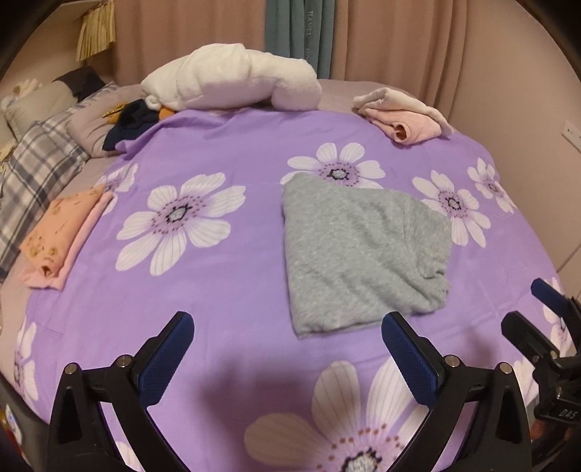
how about point (215,413), is it farther than 0.09 m from the camera
Yes or no?
yes
Could you tell me how far apart point (215,413) and point (439,287) really are? No need to be exact.
0.30 m
Which lies at the greater depth: point (312,337) or point (381,119)?
point (381,119)
I need to know: is point (267,301) over 0.5 m from the camera? Yes or no?
no
